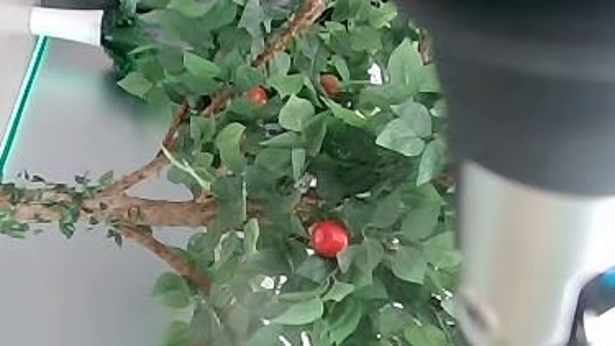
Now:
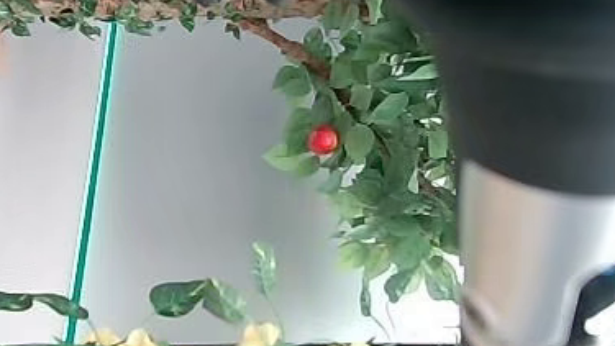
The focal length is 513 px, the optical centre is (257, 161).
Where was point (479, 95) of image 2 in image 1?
on the gripper
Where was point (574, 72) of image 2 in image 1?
on the gripper
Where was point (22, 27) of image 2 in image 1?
out of view
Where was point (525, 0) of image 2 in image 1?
on the gripper
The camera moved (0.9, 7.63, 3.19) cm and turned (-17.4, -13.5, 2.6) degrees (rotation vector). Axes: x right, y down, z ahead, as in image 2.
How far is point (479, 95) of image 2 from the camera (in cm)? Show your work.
In image 1: it moves with the camera, so can't triangulate
Estimated depth ≈ 6.0 cm
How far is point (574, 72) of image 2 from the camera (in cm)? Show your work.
In image 1: it moves with the camera, so can't triangulate
Estimated depth ≈ 5.3 cm
